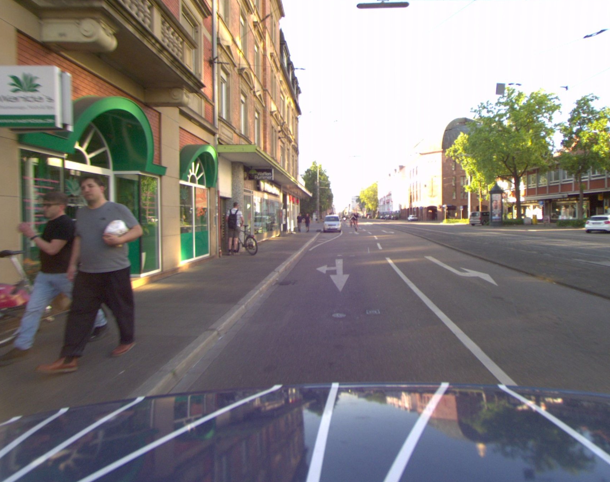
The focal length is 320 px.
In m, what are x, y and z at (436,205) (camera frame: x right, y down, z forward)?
(30.83, -8.17, 72.34)

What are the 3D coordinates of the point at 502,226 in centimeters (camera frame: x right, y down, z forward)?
(2432, -170, 3744)

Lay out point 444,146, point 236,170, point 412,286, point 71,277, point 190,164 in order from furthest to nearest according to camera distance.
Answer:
1. point 444,146
2. point 236,170
3. point 190,164
4. point 412,286
5. point 71,277

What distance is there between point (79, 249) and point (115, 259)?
1.07 ft

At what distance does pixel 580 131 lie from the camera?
1144 inches

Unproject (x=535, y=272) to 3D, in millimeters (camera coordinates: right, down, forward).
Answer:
(6129, 837, 8098)

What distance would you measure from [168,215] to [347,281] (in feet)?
15.6

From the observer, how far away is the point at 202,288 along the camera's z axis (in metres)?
7.54

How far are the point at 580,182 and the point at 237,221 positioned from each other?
35.8 m

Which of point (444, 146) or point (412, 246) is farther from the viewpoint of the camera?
point (444, 146)

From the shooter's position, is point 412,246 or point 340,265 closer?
point 340,265

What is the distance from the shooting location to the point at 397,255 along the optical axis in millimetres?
13169

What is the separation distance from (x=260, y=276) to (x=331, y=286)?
209cm

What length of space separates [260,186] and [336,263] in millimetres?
6971

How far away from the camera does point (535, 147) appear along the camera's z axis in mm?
35106

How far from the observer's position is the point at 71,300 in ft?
11.2

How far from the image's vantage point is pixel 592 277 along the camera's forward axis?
726cm

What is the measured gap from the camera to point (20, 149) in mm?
4470

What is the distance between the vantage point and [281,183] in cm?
2139

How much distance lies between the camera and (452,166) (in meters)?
70.6

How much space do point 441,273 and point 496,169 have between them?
35820 mm

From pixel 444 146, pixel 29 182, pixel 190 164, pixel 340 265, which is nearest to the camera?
pixel 29 182

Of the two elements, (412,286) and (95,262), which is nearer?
(95,262)
